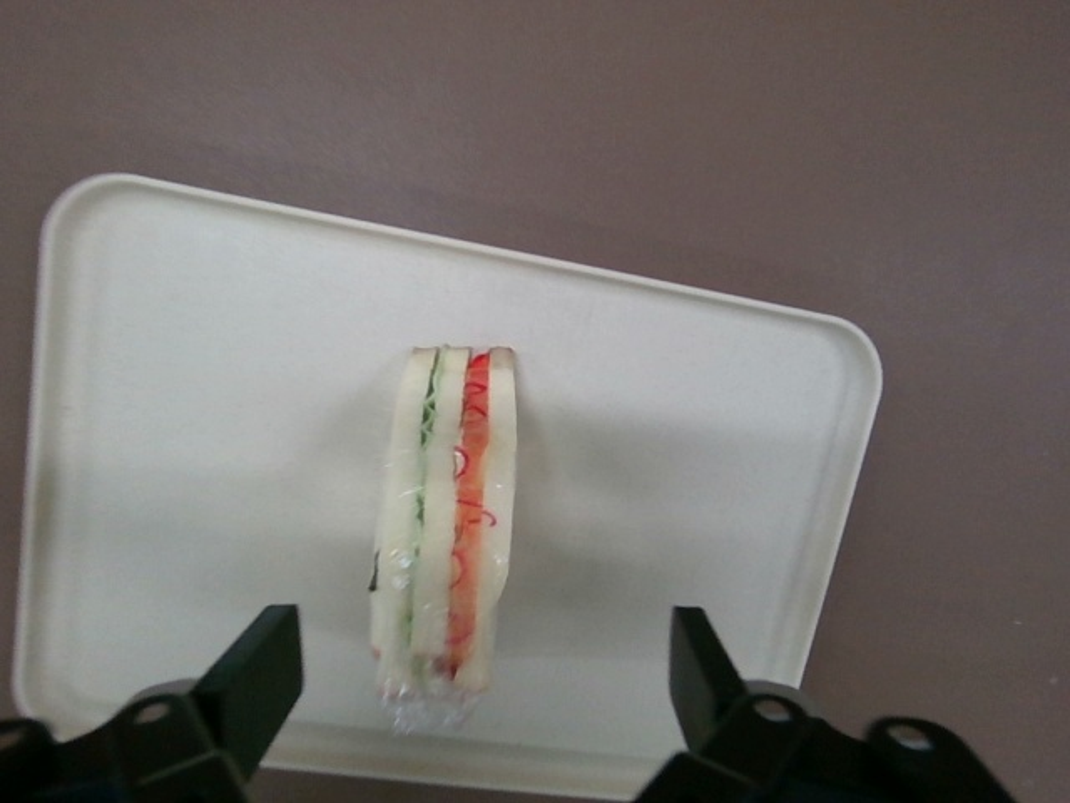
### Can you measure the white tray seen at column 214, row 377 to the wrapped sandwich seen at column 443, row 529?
6 in

